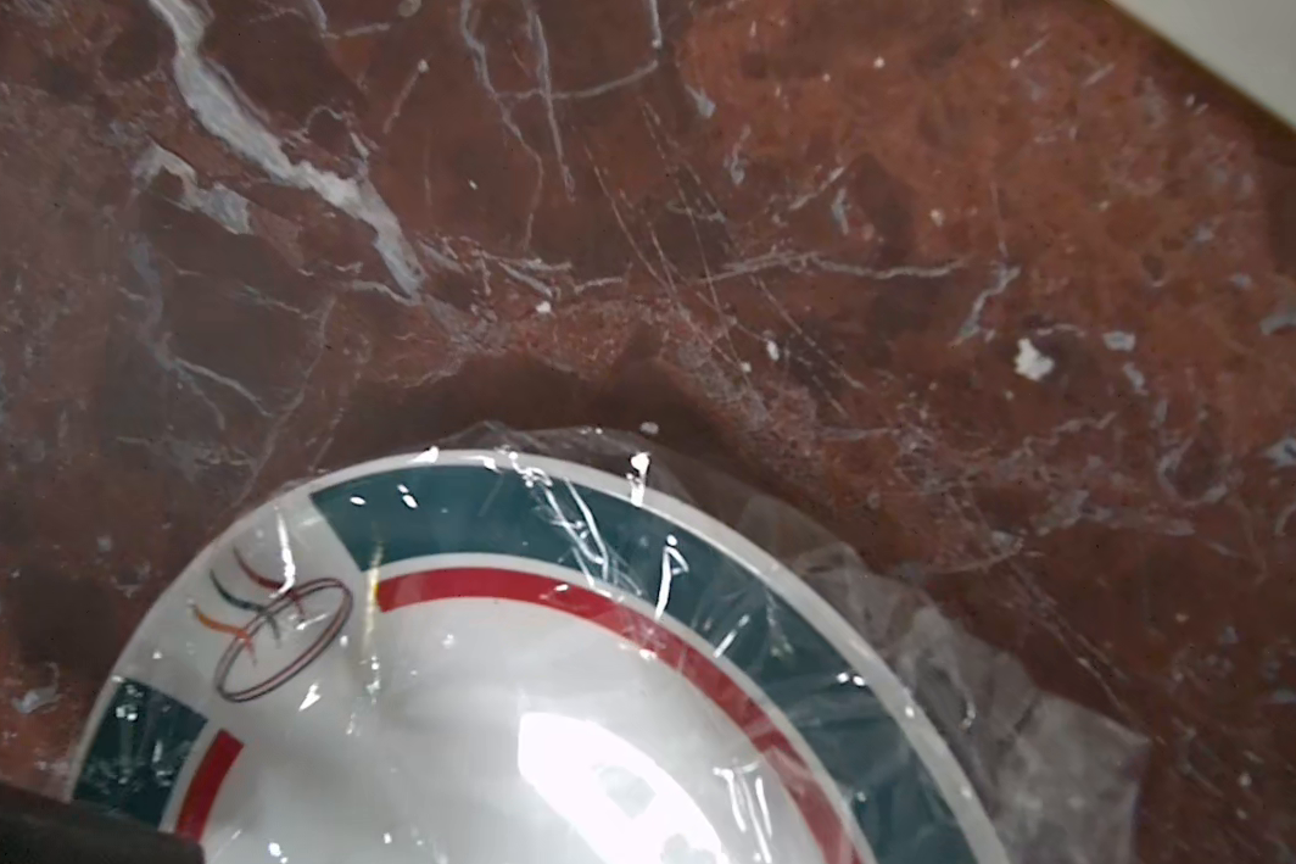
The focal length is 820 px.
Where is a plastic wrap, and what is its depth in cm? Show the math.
Pixel: (521, 669)
Edge pixels: (75, 796), (1131, 818)
Span in pixels = √((1131 − 75)² + (818 − 796)²) = 1056 px
Physical span ≈ 18.8 cm
Distance from the camera = focal length × physical span ÷ span in pixels = 820 × 18.8 ÷ 1056 = 14.6 cm
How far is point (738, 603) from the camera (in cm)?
12.3
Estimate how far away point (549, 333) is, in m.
0.158
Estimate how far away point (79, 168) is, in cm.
19.5
